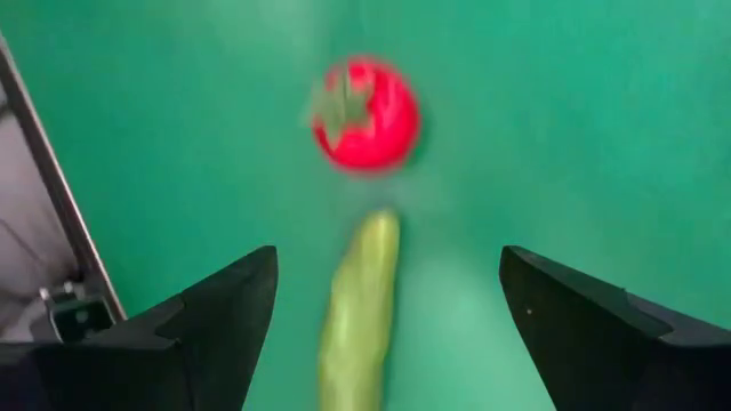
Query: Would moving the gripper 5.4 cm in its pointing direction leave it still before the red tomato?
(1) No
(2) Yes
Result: (2) Yes
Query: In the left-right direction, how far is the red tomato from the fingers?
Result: left: 0.9 cm
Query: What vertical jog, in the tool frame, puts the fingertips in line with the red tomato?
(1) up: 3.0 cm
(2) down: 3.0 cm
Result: (1) up: 3.0 cm
